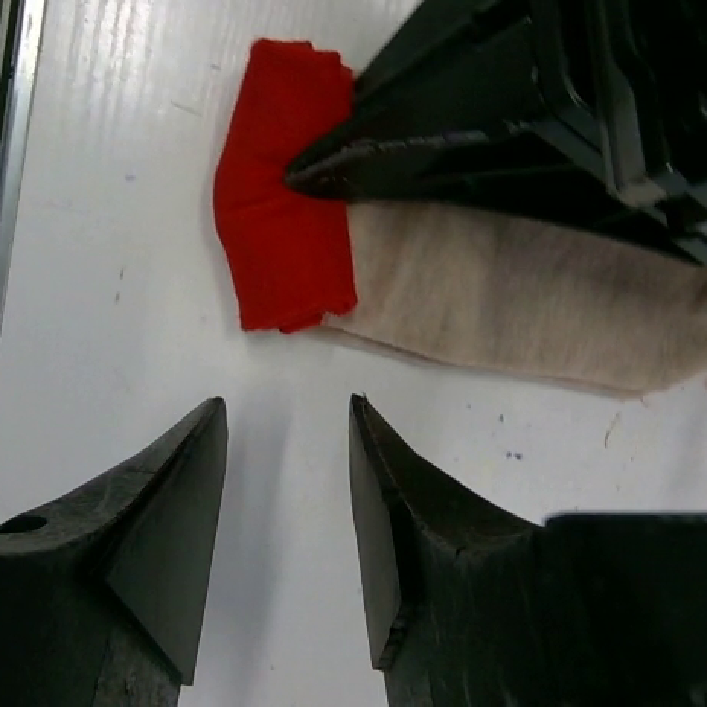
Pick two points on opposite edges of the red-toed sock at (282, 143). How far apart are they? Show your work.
True span ≈ 7.9 cm
Opposite edges: (281, 43), (286, 331)
Apparent span = √((286 − 281)² + (331 − 43)²) = 288 px
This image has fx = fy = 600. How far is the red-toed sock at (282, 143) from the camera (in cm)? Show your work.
Depth = focal length × true span / apparent span = 600 × 7.9 / 288 = 16.5 cm
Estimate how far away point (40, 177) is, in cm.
17.8
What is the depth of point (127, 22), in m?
0.172
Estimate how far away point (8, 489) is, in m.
0.196
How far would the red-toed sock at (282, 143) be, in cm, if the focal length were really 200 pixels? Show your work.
Depth = focal length × true span / apparent span = 200 × 7.9 / 288 = 5.5 cm
